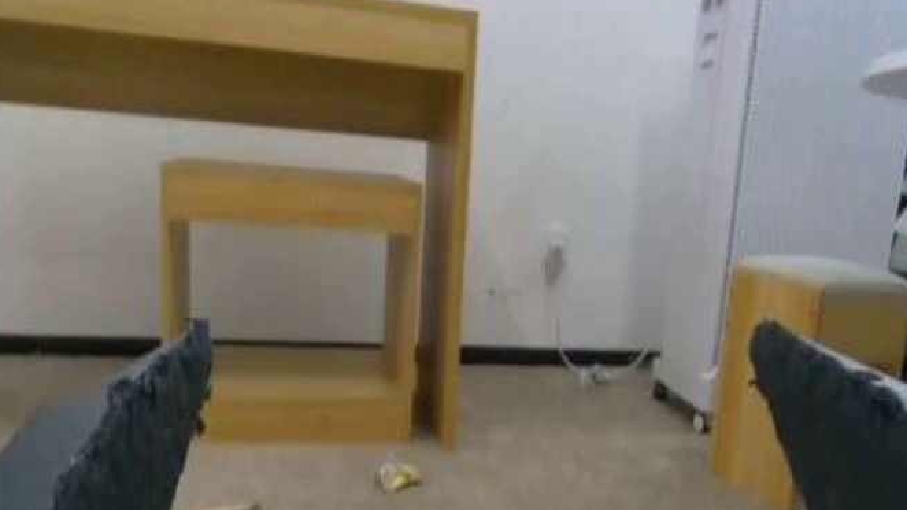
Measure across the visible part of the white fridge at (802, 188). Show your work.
Real size ≈ 60.4 cm
Edges: (682, 169), (897, 204)
Size in the image = √((897 − 682)² + (204 − 169)²) = 218 px
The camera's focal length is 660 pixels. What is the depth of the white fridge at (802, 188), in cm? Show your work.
Distance = focal length × real size ÷ size in the image = 660 × 60.4 ÷ 218 = 182.9 cm
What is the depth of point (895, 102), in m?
1.813
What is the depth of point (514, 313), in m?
2.326
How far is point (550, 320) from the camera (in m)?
2.356
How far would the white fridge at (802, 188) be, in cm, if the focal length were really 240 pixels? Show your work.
Distance = focal length × real size ÷ size in the image = 240 × 60.4 ÷ 218 = 66.5 cm
